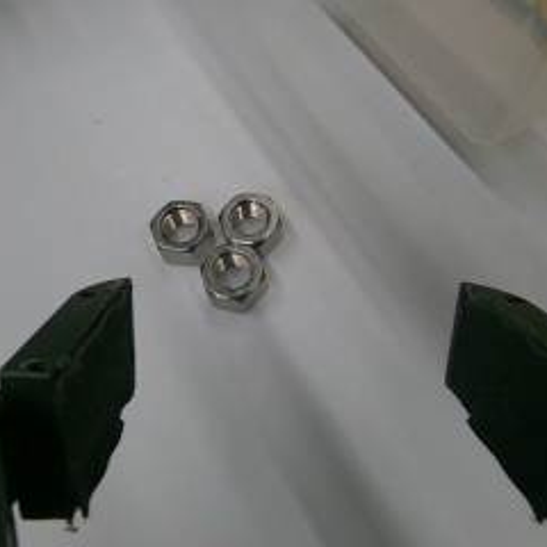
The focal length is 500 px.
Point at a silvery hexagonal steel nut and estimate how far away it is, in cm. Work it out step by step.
Position in the image: (185, 238)
Edges: (172, 201), (193, 264)
Apparent span = √((193 - 172)² + (264 - 201)²) = 66 px
Real span ≈ 2.5 cm
Depth = focal length · real span / apparent span = 500 · 2.5 / 66 = 18.9 cm
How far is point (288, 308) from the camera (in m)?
0.18
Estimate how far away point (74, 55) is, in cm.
23.9
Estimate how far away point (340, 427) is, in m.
0.16
